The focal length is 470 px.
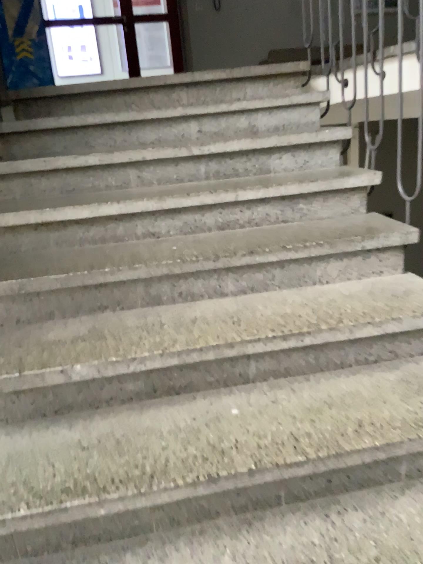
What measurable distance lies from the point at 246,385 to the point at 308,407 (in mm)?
195

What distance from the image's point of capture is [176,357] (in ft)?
4.20

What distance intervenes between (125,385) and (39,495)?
36 centimetres

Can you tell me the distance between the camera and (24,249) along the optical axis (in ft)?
5.73

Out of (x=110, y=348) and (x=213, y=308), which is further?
(x=213, y=308)

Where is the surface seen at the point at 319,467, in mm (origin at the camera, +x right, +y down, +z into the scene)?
(246, 432, 1072)

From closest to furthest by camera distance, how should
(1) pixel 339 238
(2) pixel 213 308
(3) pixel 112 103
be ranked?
(2) pixel 213 308 → (1) pixel 339 238 → (3) pixel 112 103

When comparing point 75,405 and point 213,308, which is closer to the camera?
point 75,405

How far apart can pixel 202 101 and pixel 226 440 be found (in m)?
1.69

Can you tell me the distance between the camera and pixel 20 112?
2.34 meters

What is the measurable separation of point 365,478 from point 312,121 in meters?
1.67

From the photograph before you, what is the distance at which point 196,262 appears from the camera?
1.55 m

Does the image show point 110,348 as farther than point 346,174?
No

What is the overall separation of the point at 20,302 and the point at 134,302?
1.18 feet

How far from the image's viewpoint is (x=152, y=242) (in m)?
1.74

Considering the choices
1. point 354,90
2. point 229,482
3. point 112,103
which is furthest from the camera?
point 112,103

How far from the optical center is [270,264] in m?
1.58

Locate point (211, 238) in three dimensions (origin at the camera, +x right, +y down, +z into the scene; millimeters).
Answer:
(3, -134, 1673)

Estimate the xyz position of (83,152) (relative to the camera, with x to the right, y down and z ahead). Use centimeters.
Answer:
(-58, -56, 216)

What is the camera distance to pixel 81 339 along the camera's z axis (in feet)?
4.57

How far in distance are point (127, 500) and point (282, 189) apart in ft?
3.94

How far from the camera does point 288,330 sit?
4.34 feet

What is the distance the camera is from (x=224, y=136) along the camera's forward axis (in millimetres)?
2156
